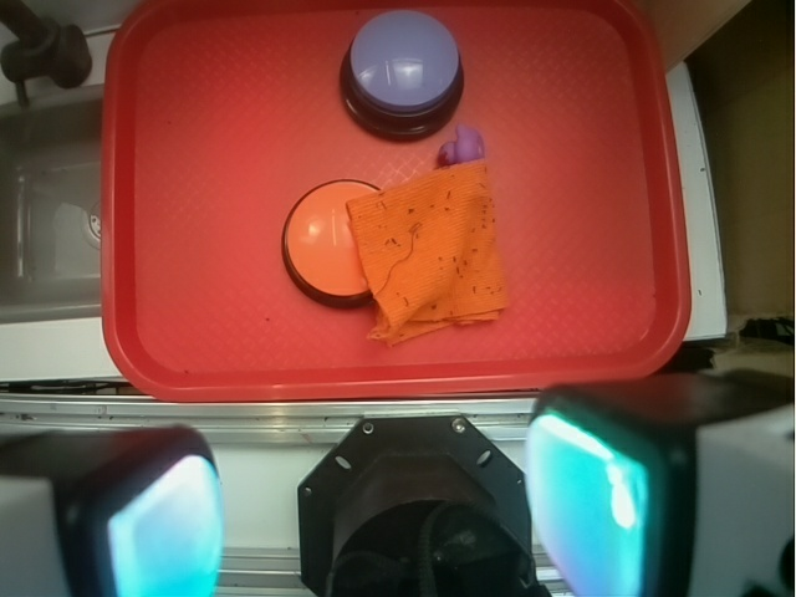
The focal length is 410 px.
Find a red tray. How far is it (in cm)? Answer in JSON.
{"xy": [149, 185], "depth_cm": 28.8}
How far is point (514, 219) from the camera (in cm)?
29.5
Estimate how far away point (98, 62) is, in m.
0.29
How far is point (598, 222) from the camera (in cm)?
29.7
